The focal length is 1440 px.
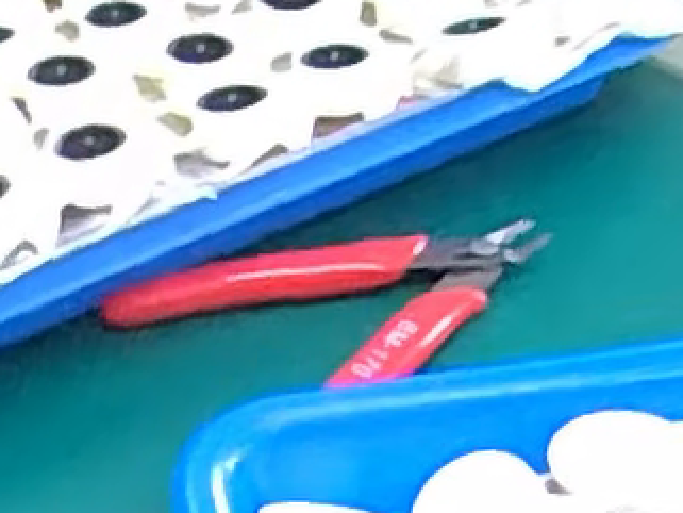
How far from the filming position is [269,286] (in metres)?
0.408

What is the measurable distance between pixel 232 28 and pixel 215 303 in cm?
10.9

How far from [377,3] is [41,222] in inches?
6.07

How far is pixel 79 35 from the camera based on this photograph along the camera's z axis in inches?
18.27

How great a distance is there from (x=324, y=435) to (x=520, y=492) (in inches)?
1.84

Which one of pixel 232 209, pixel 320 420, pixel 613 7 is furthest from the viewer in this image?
pixel 613 7

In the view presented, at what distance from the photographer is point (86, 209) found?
40.4cm

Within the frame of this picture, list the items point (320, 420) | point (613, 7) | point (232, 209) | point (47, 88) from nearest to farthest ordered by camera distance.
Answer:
point (320, 420) < point (232, 209) < point (47, 88) < point (613, 7)

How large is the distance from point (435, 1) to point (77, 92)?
0.130 metres

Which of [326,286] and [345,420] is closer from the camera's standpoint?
[345,420]

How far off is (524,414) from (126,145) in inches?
5.41

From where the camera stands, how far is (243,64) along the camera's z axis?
1.488 feet

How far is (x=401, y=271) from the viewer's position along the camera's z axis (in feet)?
1.369

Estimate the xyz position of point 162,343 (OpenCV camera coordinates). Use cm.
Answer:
(-5.0, 2.4, 39.9)

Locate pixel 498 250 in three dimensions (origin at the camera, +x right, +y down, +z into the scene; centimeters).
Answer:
(4.5, -0.2, 42.6)

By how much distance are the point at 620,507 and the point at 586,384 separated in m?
0.037

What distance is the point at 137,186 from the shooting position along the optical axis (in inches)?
16.01

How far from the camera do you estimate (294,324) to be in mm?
405

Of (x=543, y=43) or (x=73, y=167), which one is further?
(x=543, y=43)

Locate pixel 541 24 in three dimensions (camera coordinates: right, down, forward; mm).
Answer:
(64, -74, 473)

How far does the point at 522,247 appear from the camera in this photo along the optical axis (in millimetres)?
425

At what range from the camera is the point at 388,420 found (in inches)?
13.53

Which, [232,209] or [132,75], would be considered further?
[132,75]
